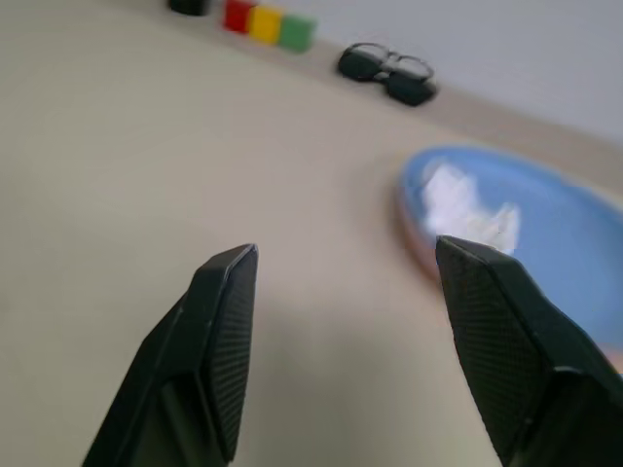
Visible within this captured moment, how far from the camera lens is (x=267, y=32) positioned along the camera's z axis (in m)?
0.563

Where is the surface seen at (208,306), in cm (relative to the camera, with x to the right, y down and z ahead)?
(-1.7, 1.3, 6.8)

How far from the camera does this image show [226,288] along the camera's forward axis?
0.239 ft

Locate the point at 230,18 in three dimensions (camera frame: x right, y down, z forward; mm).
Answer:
(-113, -313, 559)

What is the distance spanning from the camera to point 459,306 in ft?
0.284

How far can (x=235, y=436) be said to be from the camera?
7.4 centimetres

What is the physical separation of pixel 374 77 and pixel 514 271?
0.513m

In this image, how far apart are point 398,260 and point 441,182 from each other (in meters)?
0.079

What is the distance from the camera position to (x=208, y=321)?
0.065 m

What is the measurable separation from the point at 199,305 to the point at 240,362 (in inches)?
0.69

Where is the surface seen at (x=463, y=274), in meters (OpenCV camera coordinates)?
(0.035, 0.009, 0.085)

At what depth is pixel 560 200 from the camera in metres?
0.322

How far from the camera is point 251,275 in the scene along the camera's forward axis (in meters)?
0.092

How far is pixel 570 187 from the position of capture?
0.323 metres

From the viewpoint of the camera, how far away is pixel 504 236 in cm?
27.0

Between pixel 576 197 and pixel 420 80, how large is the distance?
0.283 m
